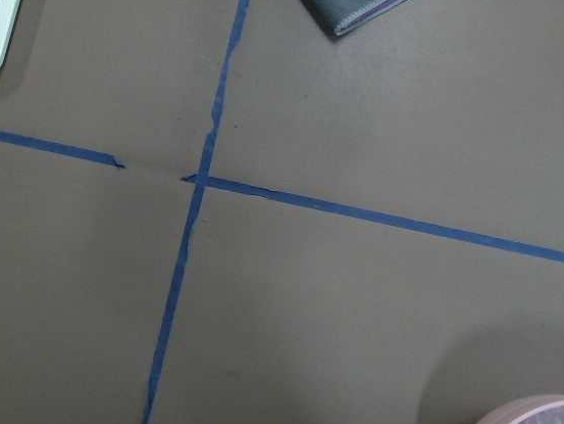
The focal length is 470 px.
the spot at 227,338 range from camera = 444 millimetres
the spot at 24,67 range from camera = 463 millimetres
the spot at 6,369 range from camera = 443 millimetres
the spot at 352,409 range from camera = 438 millimetres
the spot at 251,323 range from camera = 445 millimetres
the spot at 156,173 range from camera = 456 millimetres
